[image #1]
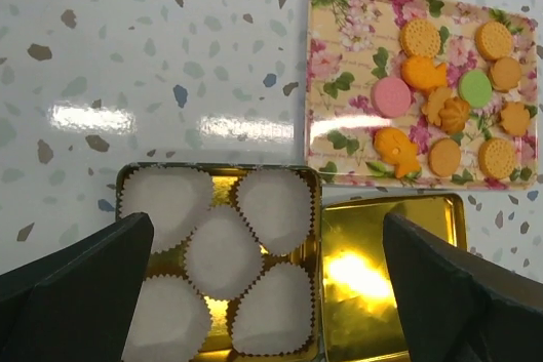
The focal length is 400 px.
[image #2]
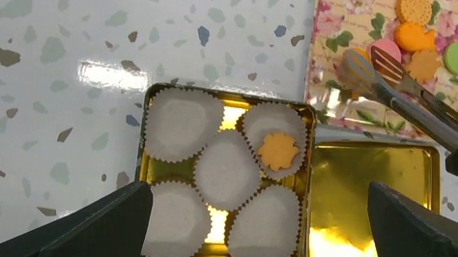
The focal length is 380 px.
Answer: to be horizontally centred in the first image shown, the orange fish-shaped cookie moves left.
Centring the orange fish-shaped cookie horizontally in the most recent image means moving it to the left.
